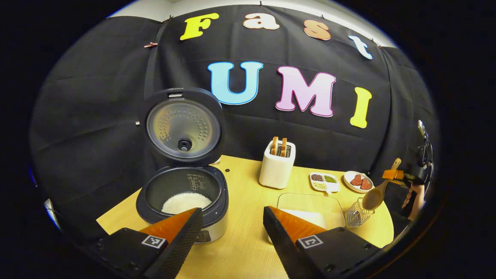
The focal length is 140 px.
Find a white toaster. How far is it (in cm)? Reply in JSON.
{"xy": [276, 169], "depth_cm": 48.9}
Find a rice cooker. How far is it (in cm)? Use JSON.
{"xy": [180, 112], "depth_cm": 30.5}
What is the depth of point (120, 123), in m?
0.645
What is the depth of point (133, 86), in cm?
66.9
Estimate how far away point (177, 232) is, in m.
0.083
